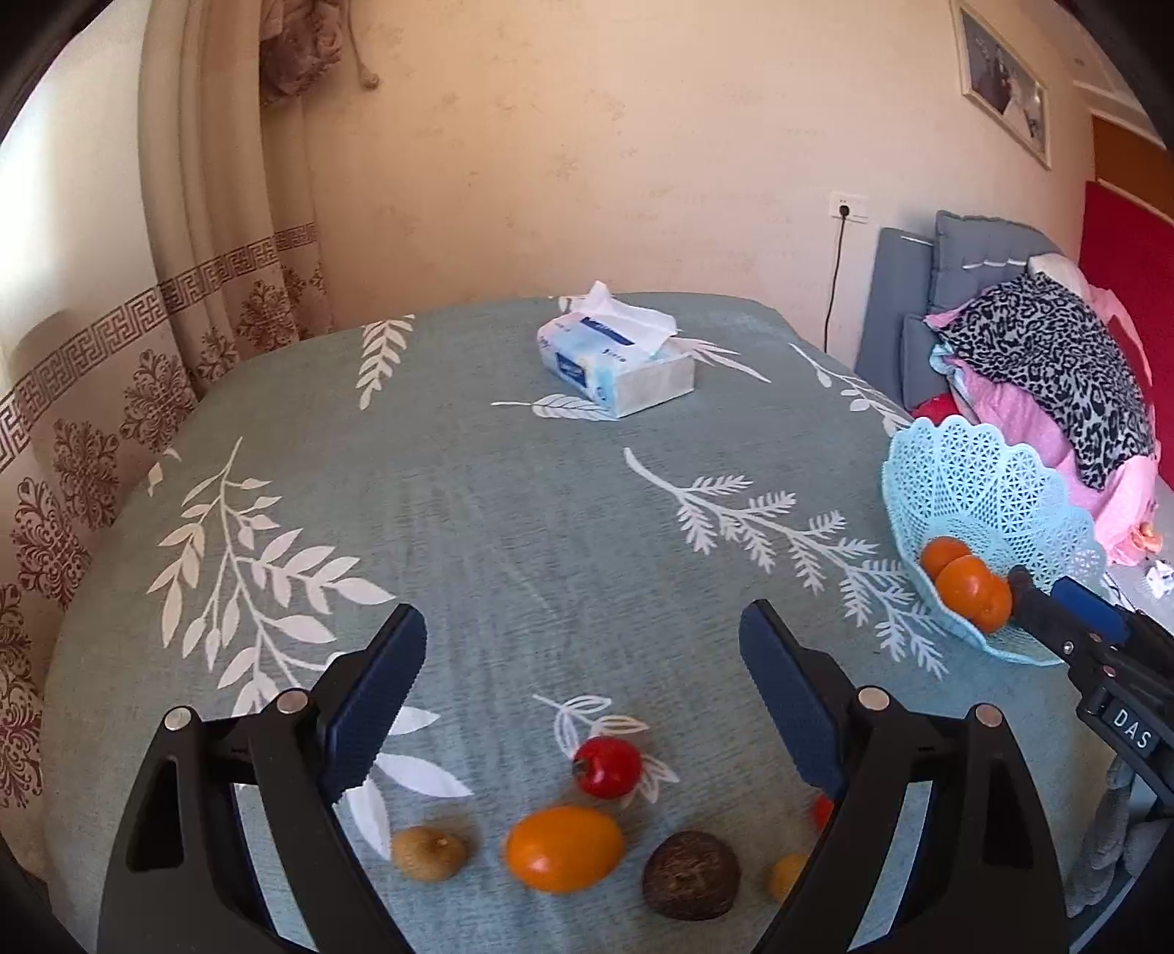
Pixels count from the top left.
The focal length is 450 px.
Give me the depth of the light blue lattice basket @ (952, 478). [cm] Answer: Around 27.5 cm.
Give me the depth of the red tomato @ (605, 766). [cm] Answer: Around 15.4 cm.
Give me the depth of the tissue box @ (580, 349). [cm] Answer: Around 38.1 cm.
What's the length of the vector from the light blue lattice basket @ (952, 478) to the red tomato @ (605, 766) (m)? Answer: ~0.335 m
